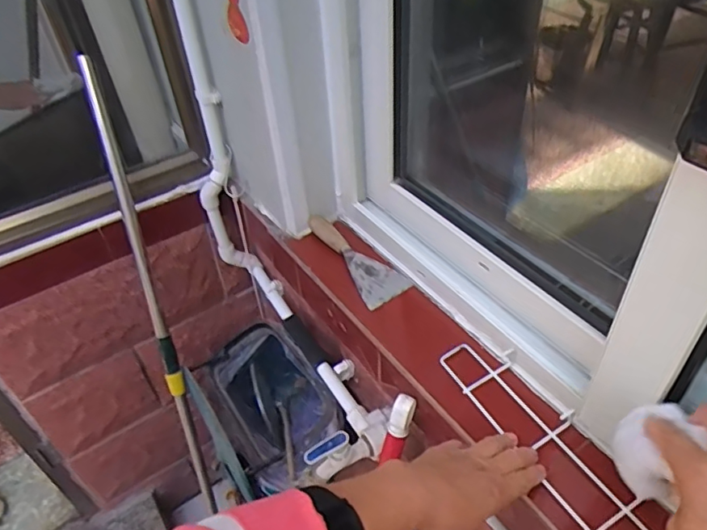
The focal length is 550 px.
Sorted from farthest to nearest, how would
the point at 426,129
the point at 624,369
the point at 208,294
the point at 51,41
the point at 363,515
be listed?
the point at 51,41 > the point at 208,294 > the point at 426,129 > the point at 624,369 > the point at 363,515

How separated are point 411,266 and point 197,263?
1.606 feet

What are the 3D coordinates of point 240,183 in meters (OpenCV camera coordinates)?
(-0.192, -0.139, 0.945)

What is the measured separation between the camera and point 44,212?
871 millimetres

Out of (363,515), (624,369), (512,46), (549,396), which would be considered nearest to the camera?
(363,515)

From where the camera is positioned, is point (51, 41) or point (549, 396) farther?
point (51, 41)

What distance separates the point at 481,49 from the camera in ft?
4.404

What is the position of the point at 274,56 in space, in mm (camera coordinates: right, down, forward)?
(-95, -251, 665)

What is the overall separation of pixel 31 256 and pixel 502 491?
77.0 cm

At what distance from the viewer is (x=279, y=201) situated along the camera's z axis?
33.04 inches

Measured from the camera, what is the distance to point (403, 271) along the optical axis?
2.436 feet

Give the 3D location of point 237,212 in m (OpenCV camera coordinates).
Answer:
(-0.206, -0.094, 0.981)

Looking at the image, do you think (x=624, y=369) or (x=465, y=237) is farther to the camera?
(x=465, y=237)

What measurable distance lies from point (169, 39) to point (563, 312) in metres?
0.698

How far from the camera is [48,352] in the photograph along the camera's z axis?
964mm

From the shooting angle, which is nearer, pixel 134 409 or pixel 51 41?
pixel 134 409

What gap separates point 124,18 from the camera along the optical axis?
3.454 ft

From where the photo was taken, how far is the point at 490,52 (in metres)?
1.337

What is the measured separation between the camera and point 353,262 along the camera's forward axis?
77.1 centimetres

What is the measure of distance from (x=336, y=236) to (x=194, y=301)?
0.424 metres

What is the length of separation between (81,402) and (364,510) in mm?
882

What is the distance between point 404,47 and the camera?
26.18 inches

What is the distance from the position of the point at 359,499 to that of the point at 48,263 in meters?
0.720
